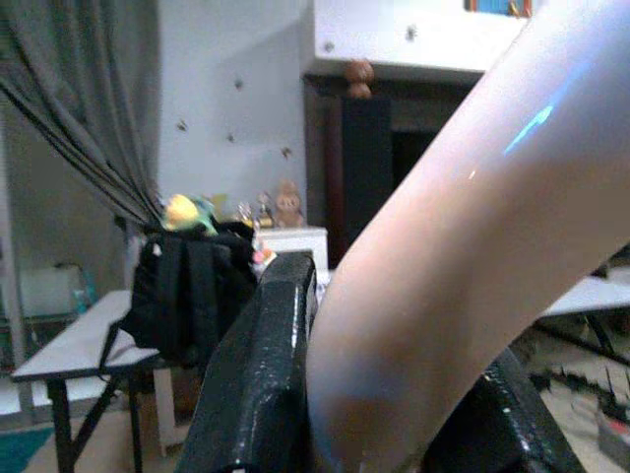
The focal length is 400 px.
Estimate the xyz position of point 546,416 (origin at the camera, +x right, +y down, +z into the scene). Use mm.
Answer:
(36, 29, 61)

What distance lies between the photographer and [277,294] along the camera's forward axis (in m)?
0.070

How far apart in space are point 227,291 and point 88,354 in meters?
0.336

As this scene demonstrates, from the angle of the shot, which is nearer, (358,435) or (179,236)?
(358,435)

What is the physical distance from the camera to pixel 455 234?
0.066 metres

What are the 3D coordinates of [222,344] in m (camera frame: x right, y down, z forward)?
(-0.015, 0.020, 0.068)

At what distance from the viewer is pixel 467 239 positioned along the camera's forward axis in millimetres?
65

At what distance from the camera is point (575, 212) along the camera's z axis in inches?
2.38

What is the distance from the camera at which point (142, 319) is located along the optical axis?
83.9 cm

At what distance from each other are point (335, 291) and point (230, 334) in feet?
0.065

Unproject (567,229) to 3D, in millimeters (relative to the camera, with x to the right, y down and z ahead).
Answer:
(40, 0, 62)

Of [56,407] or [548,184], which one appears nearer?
[548,184]

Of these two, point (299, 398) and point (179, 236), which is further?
point (179, 236)

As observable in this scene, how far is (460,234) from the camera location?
65 mm

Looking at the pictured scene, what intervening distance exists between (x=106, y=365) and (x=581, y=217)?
902 millimetres

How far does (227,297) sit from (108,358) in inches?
10.80

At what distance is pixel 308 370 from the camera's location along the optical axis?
6.2 centimetres

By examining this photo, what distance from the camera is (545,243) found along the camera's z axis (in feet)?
0.207

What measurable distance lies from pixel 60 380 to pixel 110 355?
0.108 meters

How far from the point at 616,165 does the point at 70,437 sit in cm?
107.7

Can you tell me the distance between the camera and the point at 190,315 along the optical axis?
0.762 meters
